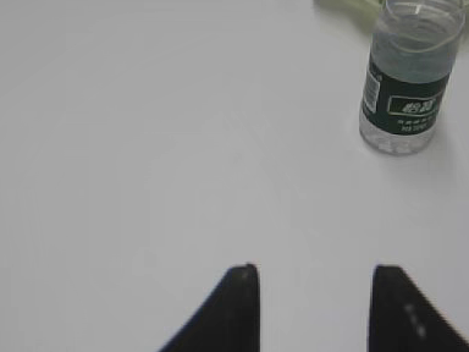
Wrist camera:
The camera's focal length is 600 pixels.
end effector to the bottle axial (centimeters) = 27
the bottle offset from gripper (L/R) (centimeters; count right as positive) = 7
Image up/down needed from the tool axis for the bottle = up
